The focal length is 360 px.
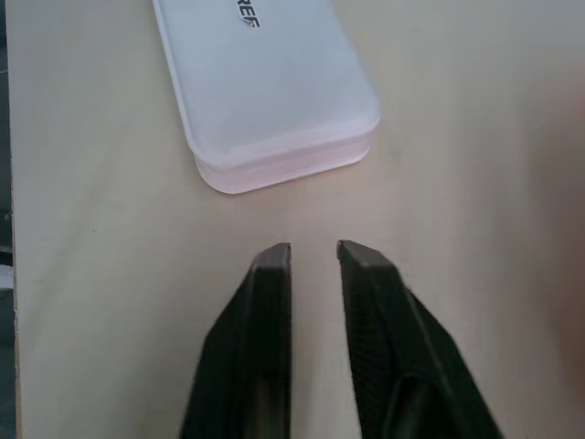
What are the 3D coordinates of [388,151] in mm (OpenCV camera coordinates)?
(49, -33, 174)

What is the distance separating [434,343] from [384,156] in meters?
0.12

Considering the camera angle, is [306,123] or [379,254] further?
[306,123]

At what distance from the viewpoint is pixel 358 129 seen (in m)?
0.15

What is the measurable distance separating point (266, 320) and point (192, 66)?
4.90 inches

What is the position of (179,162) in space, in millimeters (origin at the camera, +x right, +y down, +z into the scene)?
(-49, -26, 163)

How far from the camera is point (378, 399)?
0.07m

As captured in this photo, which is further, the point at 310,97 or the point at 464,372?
the point at 310,97

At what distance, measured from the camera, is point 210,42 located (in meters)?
0.16

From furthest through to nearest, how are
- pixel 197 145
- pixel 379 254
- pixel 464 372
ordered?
1. pixel 197 145
2. pixel 379 254
3. pixel 464 372

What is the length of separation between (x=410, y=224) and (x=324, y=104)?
2.51 inches

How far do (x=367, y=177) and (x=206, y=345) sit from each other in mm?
122

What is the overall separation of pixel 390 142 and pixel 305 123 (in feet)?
0.18

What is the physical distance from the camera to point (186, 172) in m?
0.16

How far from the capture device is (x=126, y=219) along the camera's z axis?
0.493 ft

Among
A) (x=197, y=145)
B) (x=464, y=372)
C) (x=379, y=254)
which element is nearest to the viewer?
(x=464, y=372)

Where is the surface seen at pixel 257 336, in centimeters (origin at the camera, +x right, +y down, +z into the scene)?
(-0.5, 2.0, 6.2)

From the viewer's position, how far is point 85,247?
0.14m

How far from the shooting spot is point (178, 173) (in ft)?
0.53

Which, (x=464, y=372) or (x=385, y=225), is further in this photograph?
(x=385, y=225)

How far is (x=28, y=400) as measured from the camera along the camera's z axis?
119 mm

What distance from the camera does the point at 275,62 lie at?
15.4 cm

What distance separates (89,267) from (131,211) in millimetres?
28
